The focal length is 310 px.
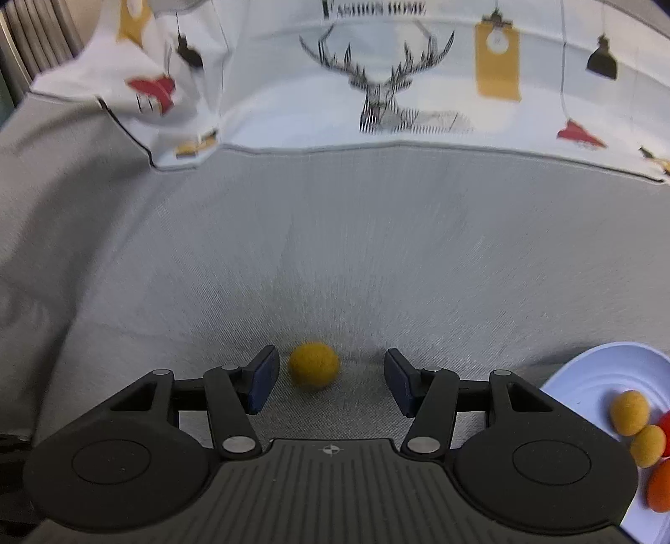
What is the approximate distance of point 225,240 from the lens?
23.4cm

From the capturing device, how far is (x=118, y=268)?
238 mm

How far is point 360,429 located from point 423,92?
36.0cm

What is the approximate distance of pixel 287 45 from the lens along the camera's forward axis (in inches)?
12.24

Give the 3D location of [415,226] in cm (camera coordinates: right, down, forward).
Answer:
(5.9, -3.9, 21.6)

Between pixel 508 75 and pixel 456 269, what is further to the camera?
pixel 508 75

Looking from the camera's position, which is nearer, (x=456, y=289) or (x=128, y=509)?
(x=128, y=509)

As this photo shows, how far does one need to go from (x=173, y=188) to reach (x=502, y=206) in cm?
30.6

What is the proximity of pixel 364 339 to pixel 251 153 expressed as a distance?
22.2 centimetres

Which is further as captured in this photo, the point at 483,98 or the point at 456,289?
the point at 483,98

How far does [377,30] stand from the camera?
0.947 feet

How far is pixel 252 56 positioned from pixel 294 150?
18.1cm

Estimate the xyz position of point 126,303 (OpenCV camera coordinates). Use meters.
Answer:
(-0.167, 0.018, 0.215)

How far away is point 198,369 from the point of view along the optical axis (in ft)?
0.581

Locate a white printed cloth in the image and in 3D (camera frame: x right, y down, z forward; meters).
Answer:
[418, 83], at (0.106, -0.245, 0.321)

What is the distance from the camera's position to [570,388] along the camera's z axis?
0.412 ft

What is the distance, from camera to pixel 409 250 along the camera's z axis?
20.6cm

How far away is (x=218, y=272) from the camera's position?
0.714 feet
